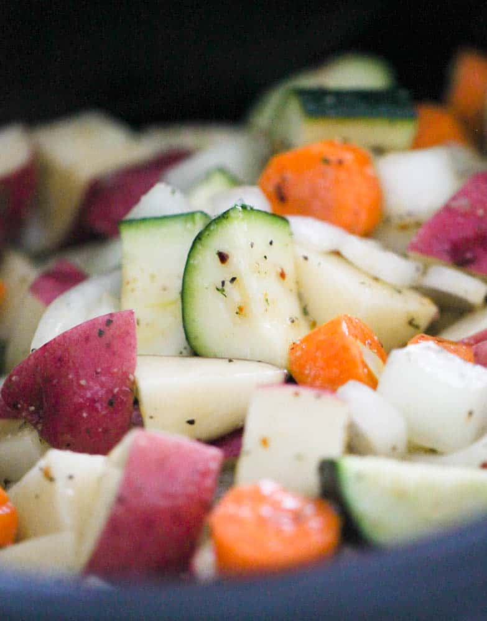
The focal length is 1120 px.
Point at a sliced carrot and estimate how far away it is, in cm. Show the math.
Pixel: (271, 529)
Edge pixels: (211, 531), (339, 526)
Size in pixels = √((339 - 211)² + (531 - 526)²) = 128 px
Real size ≈ 2.2 cm
Depth = focal length × real size / size in pixels = 1120 × 2.2 / 128 = 19.2 cm
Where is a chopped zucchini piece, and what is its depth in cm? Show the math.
Pixel: (346, 118)
Edge pixels: (275, 119), (415, 118)
Size in pixels = √((415 - 275)² + (119 - 118)²) = 140 px
Real size ≈ 3.6 cm
Depth = focal length × real size / size in pixels = 1120 × 3.6 / 140 = 28.8 cm
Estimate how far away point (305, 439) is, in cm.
20.0
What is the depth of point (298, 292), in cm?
24.4
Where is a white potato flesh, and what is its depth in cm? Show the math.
Pixel: (198, 393)
Edge pixels: (139, 398), (284, 379)
Size in pixels = √((284 - 139)² + (398 - 379)²) = 146 px
Real size ≈ 2.9 cm
Depth = focal length × real size / size in pixels = 1120 × 2.9 / 146 = 22.2 cm
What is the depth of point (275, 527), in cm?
18.7
